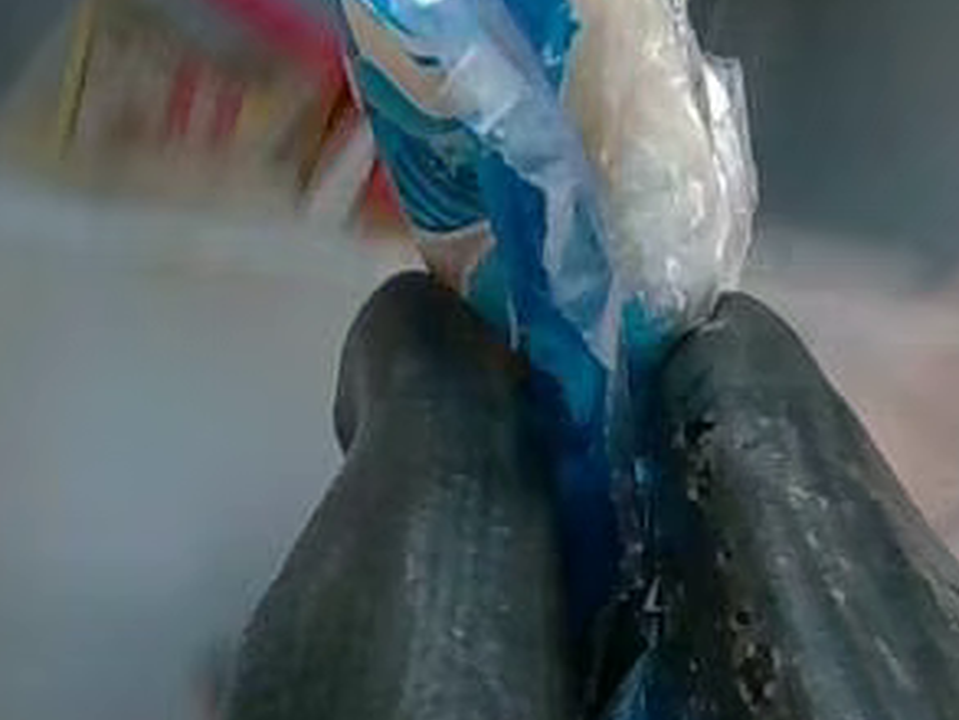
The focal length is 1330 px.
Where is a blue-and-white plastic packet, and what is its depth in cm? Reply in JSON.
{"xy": [561, 139], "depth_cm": 7.6}
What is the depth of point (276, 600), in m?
0.065
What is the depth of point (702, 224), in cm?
8.0
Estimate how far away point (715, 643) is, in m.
0.064
